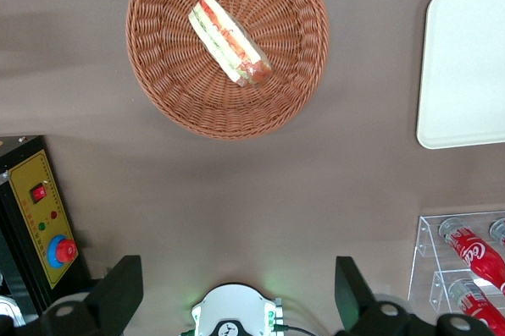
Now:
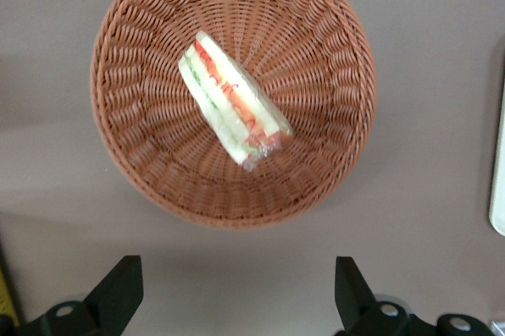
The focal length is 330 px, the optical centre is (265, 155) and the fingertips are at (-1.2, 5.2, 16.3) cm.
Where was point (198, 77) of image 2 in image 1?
[204, 25]
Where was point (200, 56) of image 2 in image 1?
[205, 10]
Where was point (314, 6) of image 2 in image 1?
out of view
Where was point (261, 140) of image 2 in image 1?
[249, 66]
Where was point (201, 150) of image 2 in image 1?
[205, 83]
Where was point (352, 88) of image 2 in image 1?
[313, 35]
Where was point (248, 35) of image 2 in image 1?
out of view
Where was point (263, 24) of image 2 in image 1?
out of view
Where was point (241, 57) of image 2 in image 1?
[234, 11]
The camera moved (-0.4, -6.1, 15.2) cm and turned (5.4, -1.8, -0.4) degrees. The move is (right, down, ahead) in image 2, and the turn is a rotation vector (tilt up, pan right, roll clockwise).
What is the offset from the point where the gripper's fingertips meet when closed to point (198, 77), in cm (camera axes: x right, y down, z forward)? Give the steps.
Match in image 1: (204, 25)
Lens distortion: small
Corrected for the turn = (204, 25) rotated by (-5.4, 1.8, 0.4) degrees = (217, 60)
Disparity in x = 217 - 198 = 19 px
Pixels from centre = 217 - 265 = -48 px
Depth = (focal length * move right - pixels from centre * move ahead) / disparity = (330 * (-0.4) - (-48) * 15.2) / 19 = (-132 - (-729.6)) / 19 = 597.6 / 19 = 31.5 cm
Right of the camera = (x - centre x) * depth / focal length = (198 - 265) * 31.5 / 330 = -6.4 cm
Down from the camera = (y - centre y) * depth / focal length = (77 - 155) * 31.5 / 330 = -7.4 cm
Offset = (right, down, depth) - fingertips = (-6.4, -7.4, 31.5) - (-1.2, 5.2, 16.3) = (-5.2, -12.6, 15.2) cm
Between the fingers? no
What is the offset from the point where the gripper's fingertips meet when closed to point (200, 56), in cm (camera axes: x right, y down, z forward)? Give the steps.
Match in image 1: (205, 10)
Lens distortion: small
Corrected for the turn = (205, 10) rotated by (-5.4, 1.8, 0.4) degrees = (218, 46)
Disparity in x = 218 - 200 = 18 px
Pixels from centre = 218 - 265 = -47 px
Depth = (focal length * move right - pixels from centre * move ahead) / disparity = (330 * (-0.4) - (-47) * 15.2) / 18 = (-132 - (-714.4)) / 18 = 582.4 / 18 = 32.4 cm
Right of the camera = (x - centre x) * depth / focal length = (200 - 265) * 32.4 / 330 = -6.4 cm
Down from the camera = (y - centre y) * depth / focal length = (56 - 155) * 32.4 / 330 = -9.7 cm
Offset = (right, down, depth) - fingertips = (-6.4, -9.7, 32.4) - (-1.2, 5.2, 16.3) = (-5.2, -14.9, 16.1) cm
Between the fingers? no
